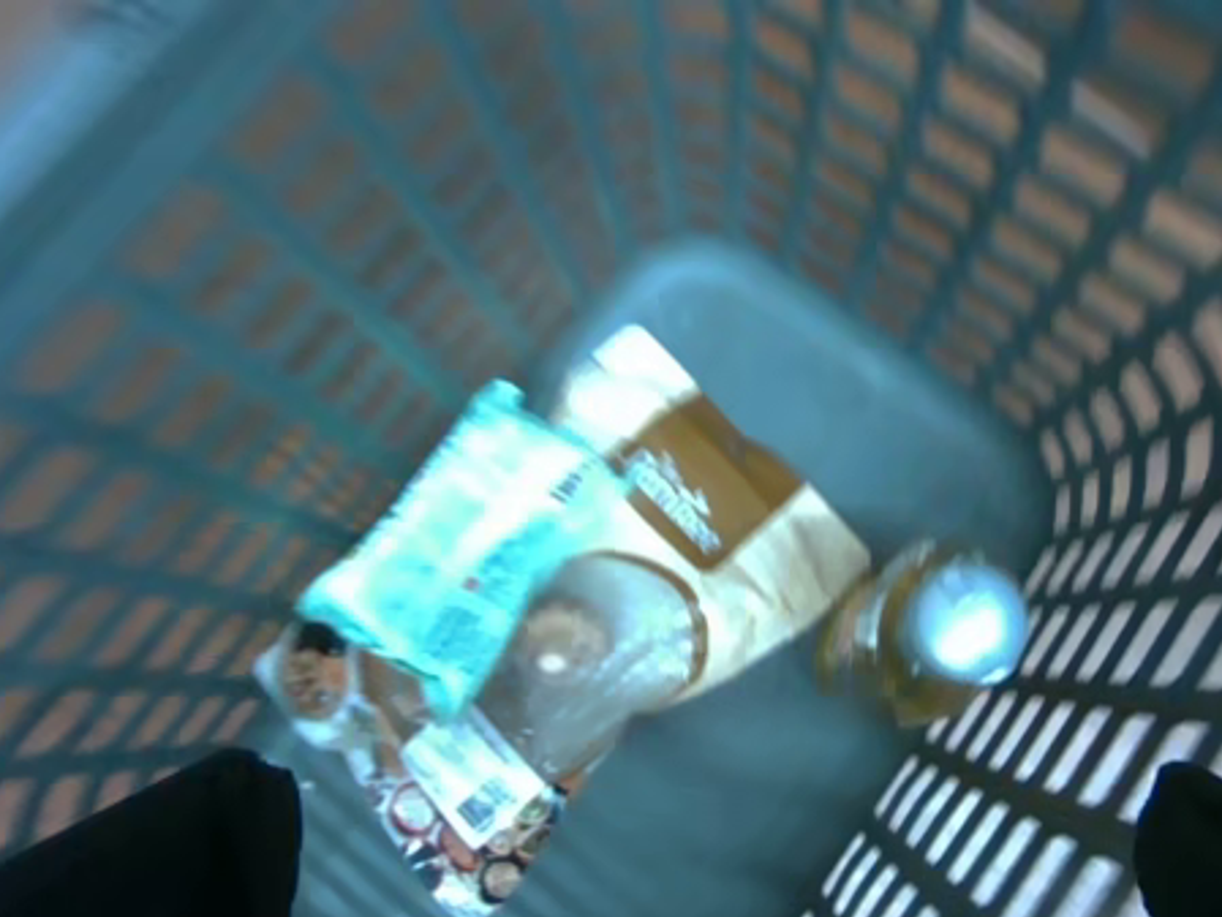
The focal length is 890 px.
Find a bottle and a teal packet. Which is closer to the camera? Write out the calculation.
Bottle: at (929, 624), depth ≈ 22.8 cm
Teal packet: at (493, 518), depth ≈ 35.5 cm
Compare the depths: 22.8 < 35.5
Closer: bottle
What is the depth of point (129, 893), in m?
0.071
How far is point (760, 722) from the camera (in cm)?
38.3
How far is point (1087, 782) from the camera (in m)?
0.225
